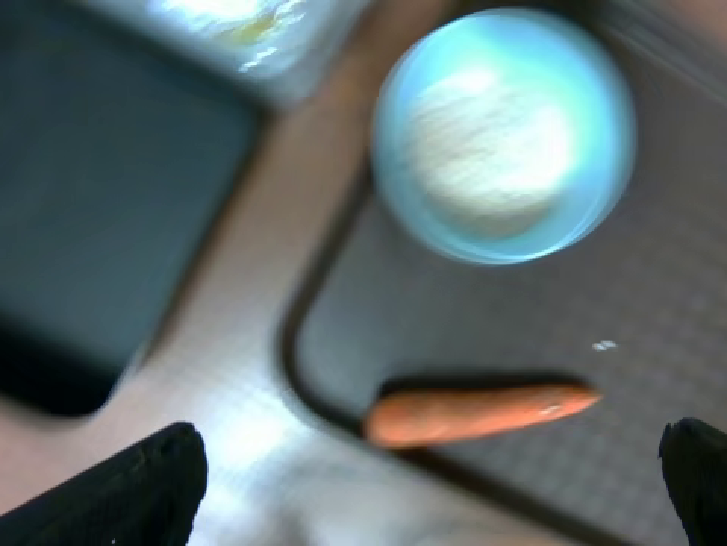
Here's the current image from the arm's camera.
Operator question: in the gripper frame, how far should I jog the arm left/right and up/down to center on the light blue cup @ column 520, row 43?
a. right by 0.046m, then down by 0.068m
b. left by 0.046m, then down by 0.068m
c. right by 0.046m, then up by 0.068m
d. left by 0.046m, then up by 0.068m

c

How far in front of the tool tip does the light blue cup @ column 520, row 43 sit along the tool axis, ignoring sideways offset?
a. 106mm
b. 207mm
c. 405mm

b

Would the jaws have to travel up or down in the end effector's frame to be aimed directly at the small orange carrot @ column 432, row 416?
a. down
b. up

a

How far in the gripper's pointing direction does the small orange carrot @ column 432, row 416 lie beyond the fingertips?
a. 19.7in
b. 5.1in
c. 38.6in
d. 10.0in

b

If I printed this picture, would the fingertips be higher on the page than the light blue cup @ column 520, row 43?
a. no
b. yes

a

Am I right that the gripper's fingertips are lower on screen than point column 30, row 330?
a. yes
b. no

a

